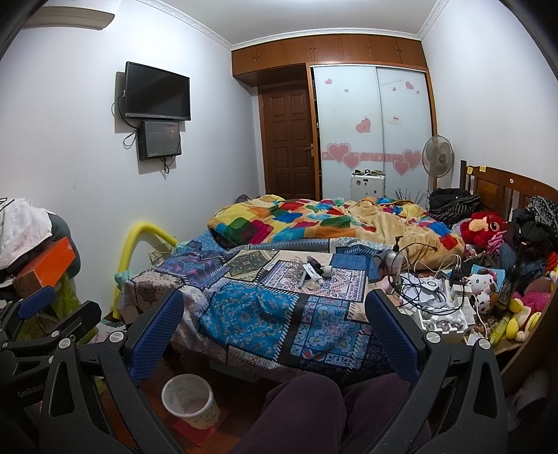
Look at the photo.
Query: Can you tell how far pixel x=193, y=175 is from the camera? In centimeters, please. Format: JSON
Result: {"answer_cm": 180.7}
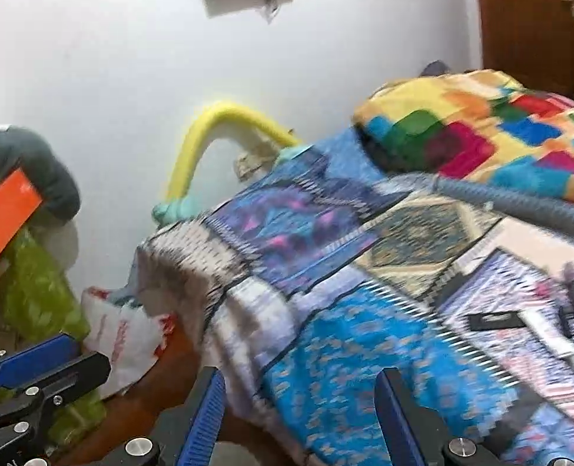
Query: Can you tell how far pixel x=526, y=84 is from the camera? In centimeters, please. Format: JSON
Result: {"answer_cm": 214.9}
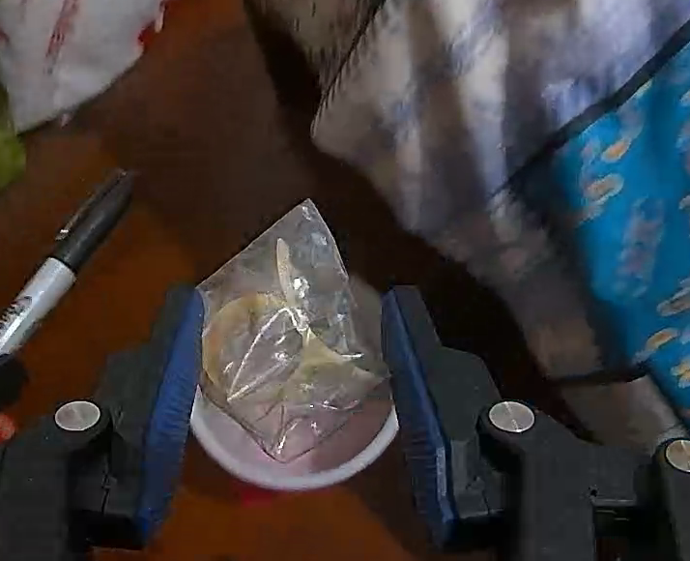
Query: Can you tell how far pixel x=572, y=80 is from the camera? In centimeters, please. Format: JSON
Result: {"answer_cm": 23.2}
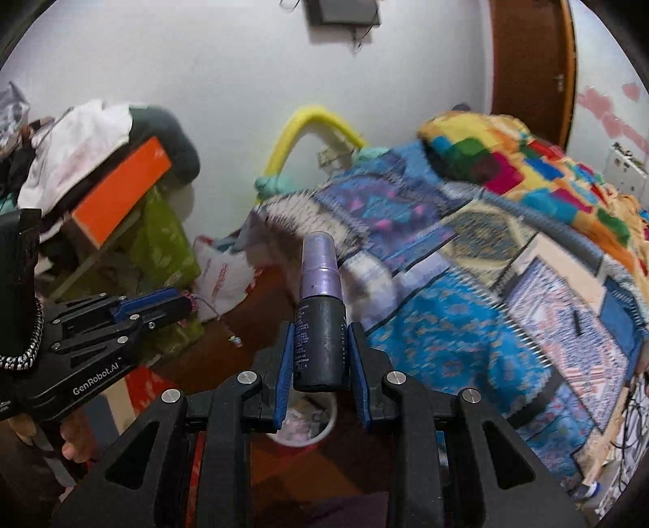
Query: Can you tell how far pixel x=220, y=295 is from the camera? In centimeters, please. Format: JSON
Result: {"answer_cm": 87.7}
